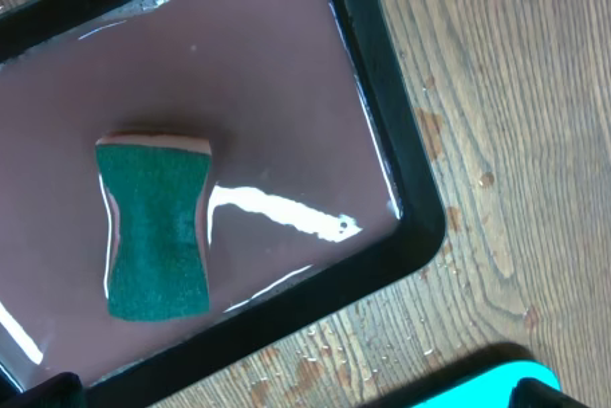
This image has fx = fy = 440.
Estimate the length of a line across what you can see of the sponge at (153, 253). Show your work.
Real size ≈ 9.4 cm
Edges: (153, 136), (153, 320)
Size in the image = 320 − 136 = 184 px
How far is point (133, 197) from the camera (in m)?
0.204
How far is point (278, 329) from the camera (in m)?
0.240
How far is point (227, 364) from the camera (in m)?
0.234
